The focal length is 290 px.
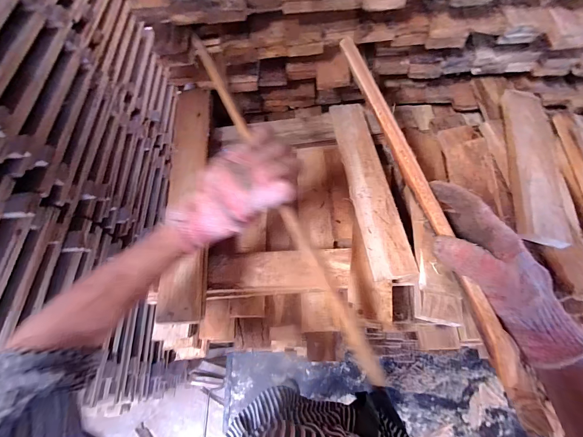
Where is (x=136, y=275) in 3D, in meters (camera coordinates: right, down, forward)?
(-0.163, 0.059, 0.300)

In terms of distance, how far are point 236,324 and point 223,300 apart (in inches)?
1.85

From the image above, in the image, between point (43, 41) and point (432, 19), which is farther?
point (43, 41)

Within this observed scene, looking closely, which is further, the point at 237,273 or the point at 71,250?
the point at 71,250

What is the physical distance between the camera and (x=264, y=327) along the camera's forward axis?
49.7 cm

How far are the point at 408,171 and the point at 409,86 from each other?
0.445 m

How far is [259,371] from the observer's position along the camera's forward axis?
1.235 meters

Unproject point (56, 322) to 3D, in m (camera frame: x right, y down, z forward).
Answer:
(-0.215, 0.095, 0.262)

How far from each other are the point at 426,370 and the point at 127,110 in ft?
5.213

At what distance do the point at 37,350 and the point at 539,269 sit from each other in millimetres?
446

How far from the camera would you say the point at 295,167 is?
35.0 centimetres

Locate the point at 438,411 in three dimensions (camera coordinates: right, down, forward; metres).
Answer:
(0.574, 0.753, 1.118)

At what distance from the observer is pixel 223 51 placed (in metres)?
0.541

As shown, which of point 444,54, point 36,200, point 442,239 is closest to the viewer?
point 442,239

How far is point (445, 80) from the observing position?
66.9 cm

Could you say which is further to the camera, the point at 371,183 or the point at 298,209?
the point at 298,209

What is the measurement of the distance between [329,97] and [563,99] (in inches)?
20.32

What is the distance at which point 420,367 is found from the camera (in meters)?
1.192

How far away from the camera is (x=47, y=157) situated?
0.684 metres

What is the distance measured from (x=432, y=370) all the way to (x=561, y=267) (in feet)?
3.230

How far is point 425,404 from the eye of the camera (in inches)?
44.69

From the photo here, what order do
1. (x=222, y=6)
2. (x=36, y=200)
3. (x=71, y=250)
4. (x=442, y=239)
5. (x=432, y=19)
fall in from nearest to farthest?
(x=442, y=239), (x=222, y=6), (x=432, y=19), (x=36, y=200), (x=71, y=250)

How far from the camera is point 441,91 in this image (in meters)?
0.664
